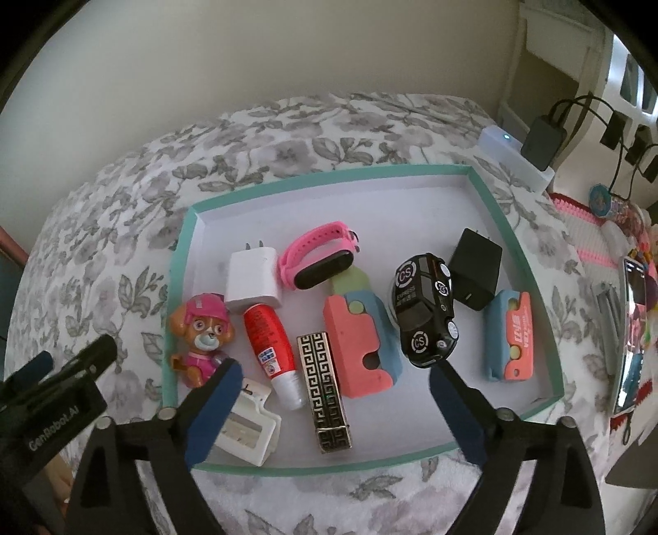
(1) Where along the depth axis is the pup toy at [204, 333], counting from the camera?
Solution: 14.8 centimetres
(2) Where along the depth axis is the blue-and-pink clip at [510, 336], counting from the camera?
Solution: 14.8 centimetres
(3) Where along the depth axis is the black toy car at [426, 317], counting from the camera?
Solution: 12.9 centimetres
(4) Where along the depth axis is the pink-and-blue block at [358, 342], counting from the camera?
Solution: 15.8 centimetres
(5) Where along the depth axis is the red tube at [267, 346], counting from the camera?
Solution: 16.2 centimetres
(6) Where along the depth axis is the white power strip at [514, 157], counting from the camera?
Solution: 23.2 centimetres
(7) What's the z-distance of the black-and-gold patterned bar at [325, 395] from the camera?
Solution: 15.1 centimetres
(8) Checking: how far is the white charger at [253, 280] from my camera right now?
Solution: 17.6 centimetres
